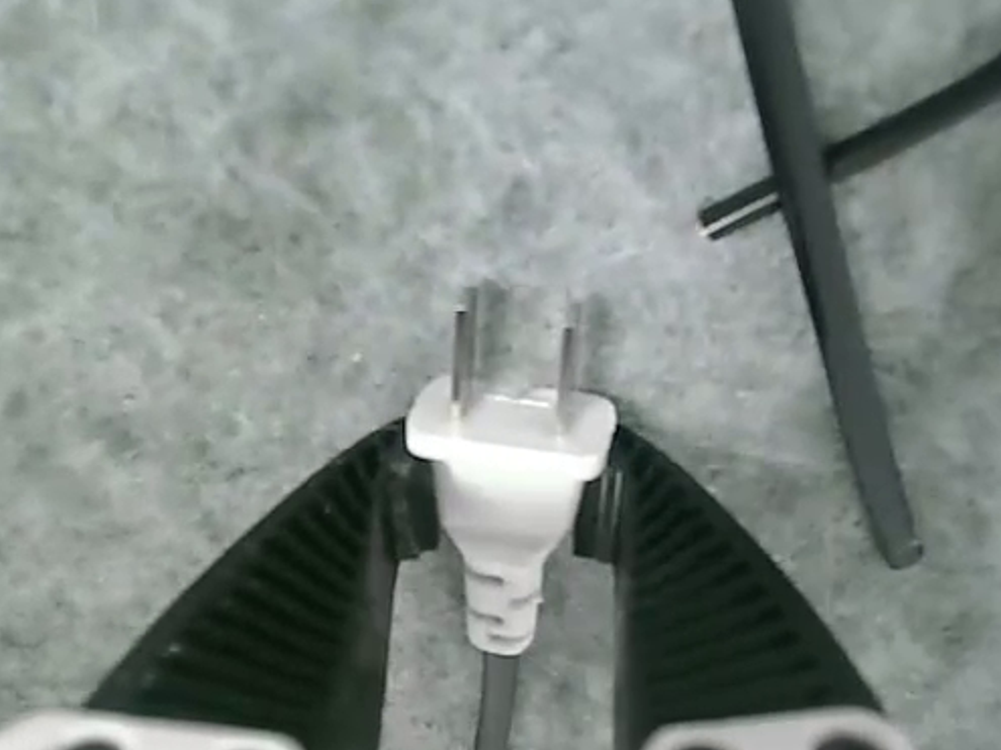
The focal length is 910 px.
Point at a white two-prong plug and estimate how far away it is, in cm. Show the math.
Location: (518, 459)
Endpoints: (407, 428), (579, 499)
Size in pixels = sqrt((579 - 407)**2 + (499 - 428)**2) = 186 px
Physical size ~ 2.2 cm
Depth = focal length * physical size / size in pixels = 910 * 2.2 / 186 = 10.8 cm
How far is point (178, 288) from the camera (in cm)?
11.0
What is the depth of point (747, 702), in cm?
8.1
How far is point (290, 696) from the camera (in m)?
0.081
